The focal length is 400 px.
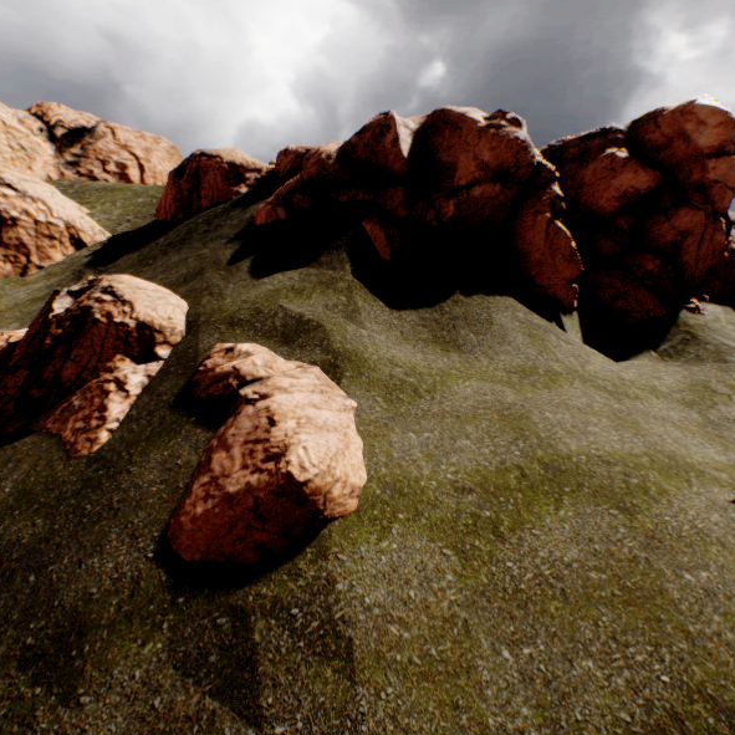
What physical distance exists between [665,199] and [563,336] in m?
10.7

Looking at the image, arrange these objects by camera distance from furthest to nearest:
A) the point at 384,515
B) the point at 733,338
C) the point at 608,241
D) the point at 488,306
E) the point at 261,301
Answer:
the point at 608,241, the point at 733,338, the point at 488,306, the point at 261,301, the point at 384,515

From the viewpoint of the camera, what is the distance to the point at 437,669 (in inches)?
181

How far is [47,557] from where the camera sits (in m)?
6.05

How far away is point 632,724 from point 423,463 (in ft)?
12.7

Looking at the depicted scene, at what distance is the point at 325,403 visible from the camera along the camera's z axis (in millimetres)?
7288

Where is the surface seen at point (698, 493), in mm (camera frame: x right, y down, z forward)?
(5967, 2270, 7122)

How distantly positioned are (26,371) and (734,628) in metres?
14.0

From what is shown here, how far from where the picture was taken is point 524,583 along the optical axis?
543cm

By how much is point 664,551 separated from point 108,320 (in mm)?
11859

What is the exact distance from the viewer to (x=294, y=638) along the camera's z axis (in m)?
4.56

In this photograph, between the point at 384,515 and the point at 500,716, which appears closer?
the point at 500,716

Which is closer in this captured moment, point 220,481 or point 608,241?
point 220,481

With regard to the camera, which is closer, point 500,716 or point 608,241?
point 500,716

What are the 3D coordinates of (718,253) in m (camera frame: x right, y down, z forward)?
(15.76, -5.13, 17.80)

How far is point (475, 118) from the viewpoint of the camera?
12.5 meters

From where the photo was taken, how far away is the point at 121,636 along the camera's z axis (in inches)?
193

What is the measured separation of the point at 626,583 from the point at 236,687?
17.1ft

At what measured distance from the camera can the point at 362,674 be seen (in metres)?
4.35

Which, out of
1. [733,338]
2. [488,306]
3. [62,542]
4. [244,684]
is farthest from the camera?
[733,338]

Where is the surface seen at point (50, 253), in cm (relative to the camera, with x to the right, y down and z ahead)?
(-1587, -571, 2006)

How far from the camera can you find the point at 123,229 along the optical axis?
24503mm

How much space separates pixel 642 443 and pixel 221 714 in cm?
844
